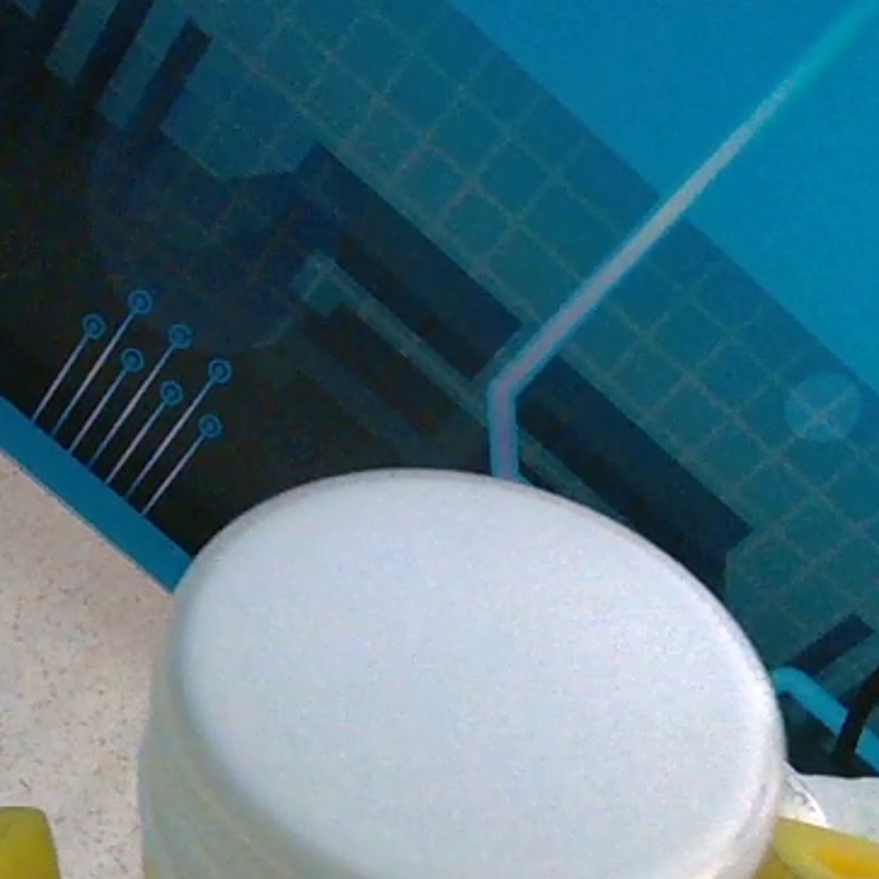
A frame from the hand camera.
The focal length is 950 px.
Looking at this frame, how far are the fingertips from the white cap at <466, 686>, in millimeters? 43 mm
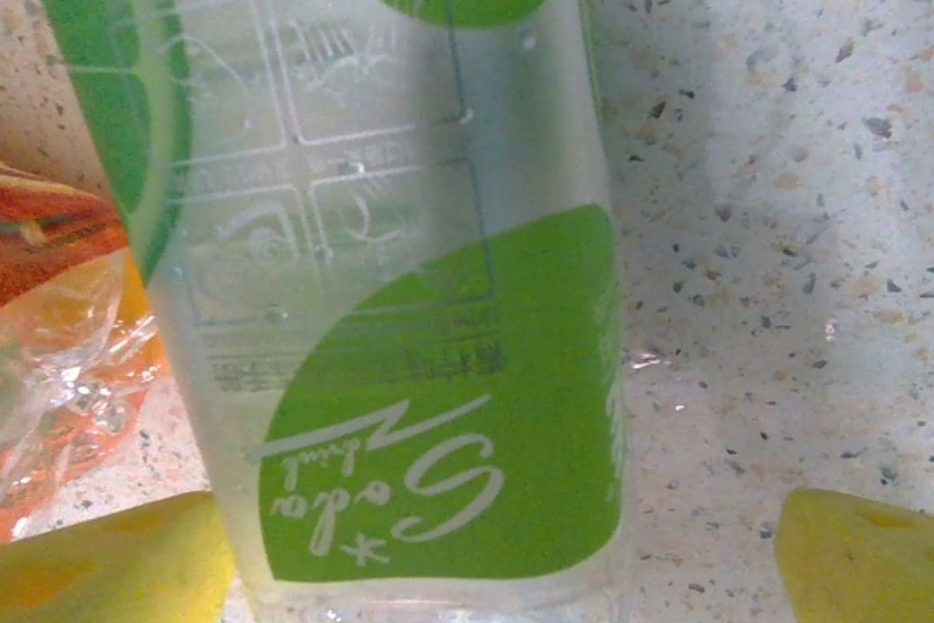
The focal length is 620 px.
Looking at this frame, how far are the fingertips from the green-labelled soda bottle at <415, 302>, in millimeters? 45 mm
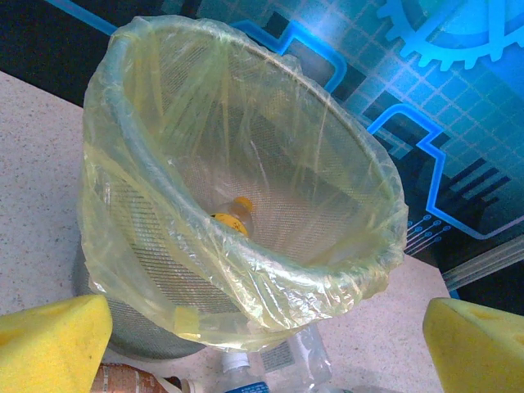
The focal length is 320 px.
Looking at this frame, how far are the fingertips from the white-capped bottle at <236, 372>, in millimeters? 316 mm
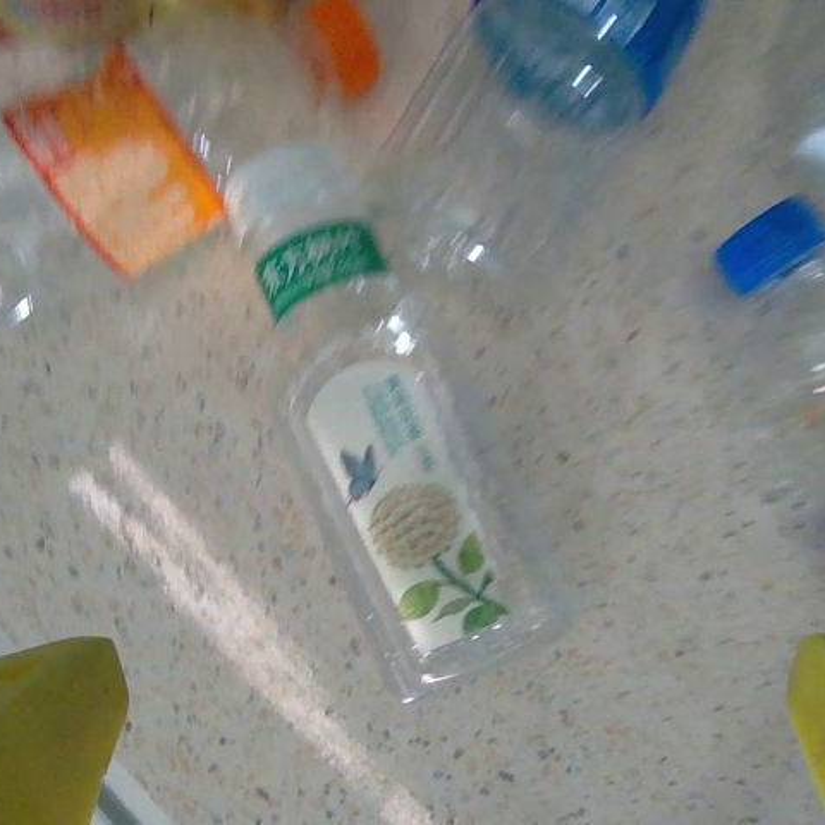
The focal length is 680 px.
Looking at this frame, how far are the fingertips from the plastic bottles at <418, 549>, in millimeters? 83 mm
